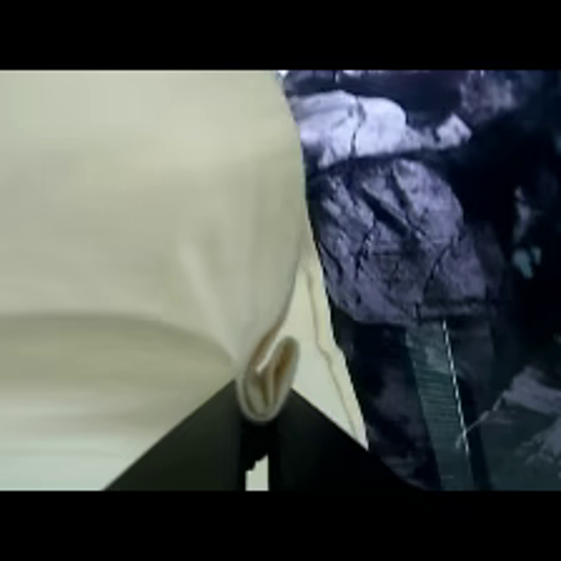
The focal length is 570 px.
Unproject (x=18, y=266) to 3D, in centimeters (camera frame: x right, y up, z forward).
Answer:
(-9.2, 1.8, 23.5)

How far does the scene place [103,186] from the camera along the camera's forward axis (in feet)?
0.715

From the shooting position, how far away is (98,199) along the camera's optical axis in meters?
0.221

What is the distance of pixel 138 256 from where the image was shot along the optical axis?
23.1cm

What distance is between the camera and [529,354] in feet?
0.812

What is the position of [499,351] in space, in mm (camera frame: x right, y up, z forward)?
(110, -17, 249)

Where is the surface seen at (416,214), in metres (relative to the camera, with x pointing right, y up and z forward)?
(0.064, 0.036, 0.214)

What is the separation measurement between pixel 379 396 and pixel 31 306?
16.3 cm

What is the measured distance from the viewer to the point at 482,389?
10.38 inches

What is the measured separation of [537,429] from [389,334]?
94 mm

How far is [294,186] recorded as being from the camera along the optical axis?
8.37 inches

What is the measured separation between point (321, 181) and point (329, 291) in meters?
0.050

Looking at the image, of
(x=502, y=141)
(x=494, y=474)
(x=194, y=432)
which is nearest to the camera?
(x=194, y=432)

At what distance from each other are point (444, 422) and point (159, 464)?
0.211m

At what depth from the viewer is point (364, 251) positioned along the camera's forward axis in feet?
0.741

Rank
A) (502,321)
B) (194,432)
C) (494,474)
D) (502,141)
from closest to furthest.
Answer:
(194,432), (502,141), (502,321), (494,474)

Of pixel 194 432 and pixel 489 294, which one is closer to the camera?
pixel 194 432

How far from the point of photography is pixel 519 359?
25.0 cm

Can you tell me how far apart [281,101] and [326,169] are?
2.9 cm

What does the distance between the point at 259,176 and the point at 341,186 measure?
30mm

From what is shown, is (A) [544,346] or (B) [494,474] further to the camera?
(B) [494,474]

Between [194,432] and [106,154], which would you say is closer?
[194,432]

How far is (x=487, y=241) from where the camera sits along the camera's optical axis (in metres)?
0.217
